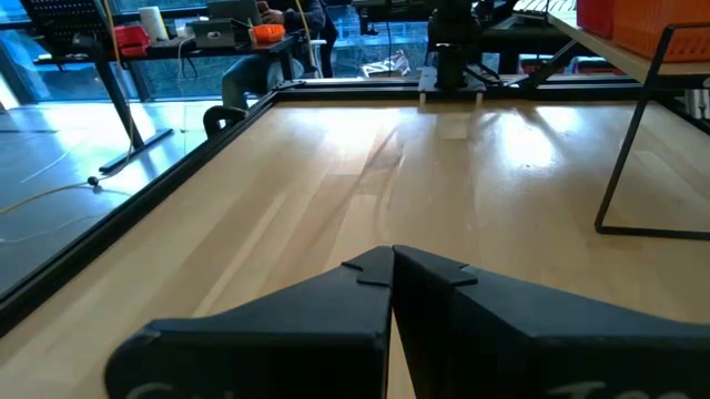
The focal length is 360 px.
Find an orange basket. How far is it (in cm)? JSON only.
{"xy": [270, 33], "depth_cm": 183.8}
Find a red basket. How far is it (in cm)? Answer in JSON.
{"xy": [588, 20], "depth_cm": 43.0}
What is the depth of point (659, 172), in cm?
42.0
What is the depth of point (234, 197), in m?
0.452
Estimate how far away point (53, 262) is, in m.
0.340
